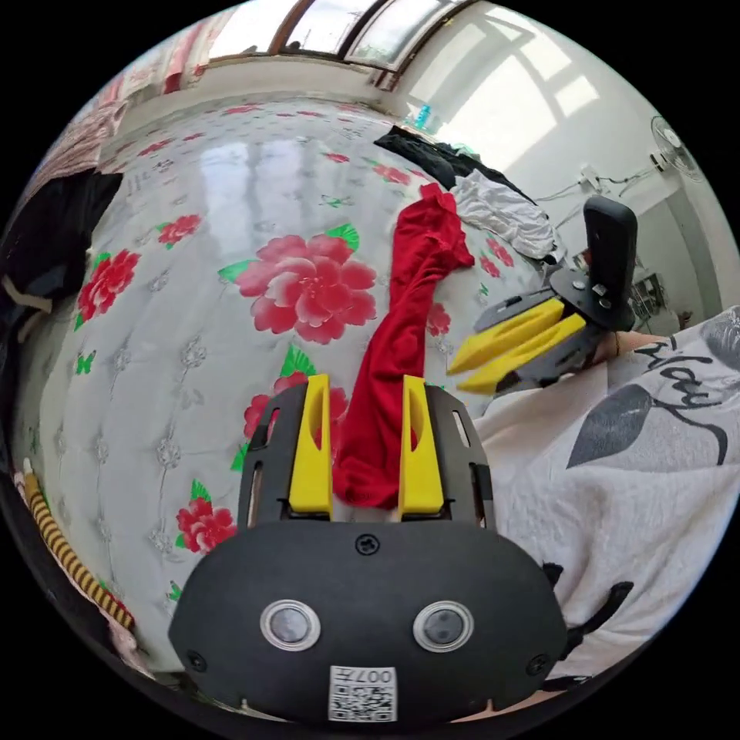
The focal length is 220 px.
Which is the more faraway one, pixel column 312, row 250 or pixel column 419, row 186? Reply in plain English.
Pixel column 419, row 186 is farther.
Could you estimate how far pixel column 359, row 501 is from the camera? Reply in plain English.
Maybe 27.9 cm.
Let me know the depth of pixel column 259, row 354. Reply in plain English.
Roughly 29.3 cm from the viewpoint.
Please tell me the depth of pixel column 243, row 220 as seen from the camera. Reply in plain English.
33.9 cm.
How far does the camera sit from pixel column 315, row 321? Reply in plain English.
33.7 cm.
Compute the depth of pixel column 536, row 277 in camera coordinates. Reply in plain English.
Around 82.0 cm.
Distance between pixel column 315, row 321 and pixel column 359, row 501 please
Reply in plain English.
Close to 28.2 cm.
